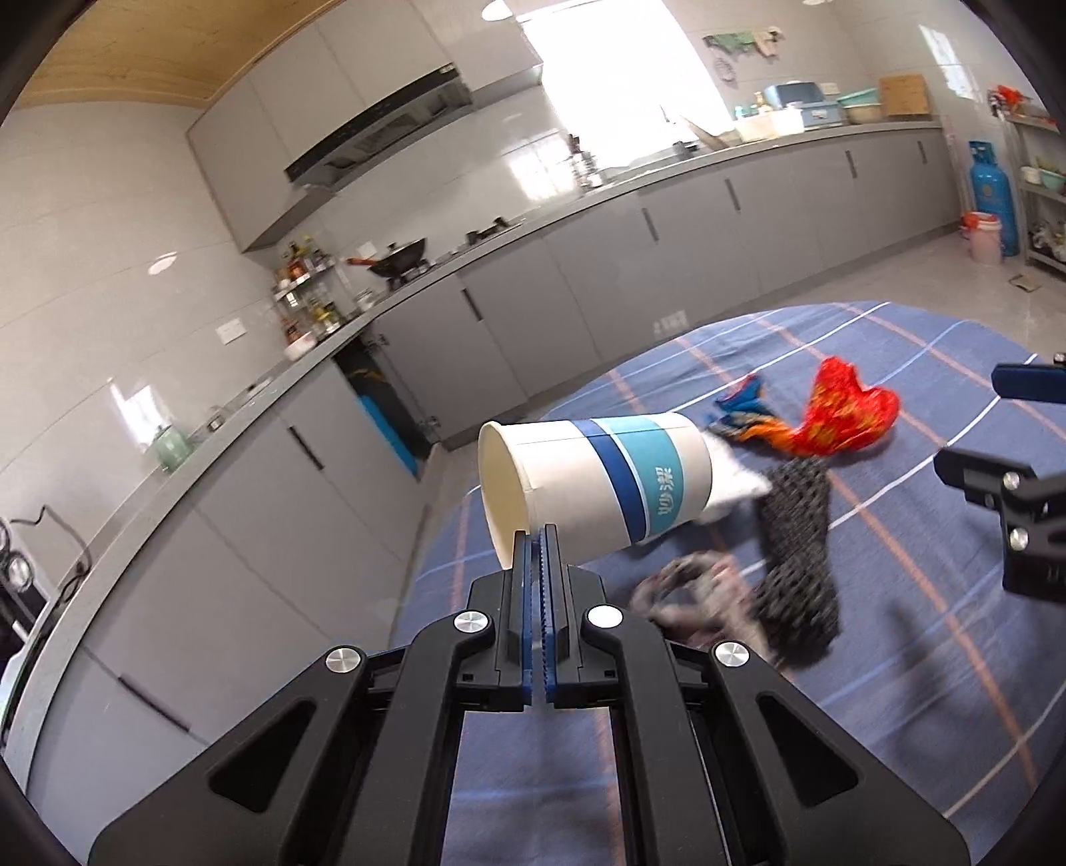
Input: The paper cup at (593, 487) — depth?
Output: Looks like 13.3 cm.
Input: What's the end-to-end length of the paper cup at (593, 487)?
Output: Roughly 9.4 cm at its longest.
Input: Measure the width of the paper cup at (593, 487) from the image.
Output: Maybe 4.9 cm.
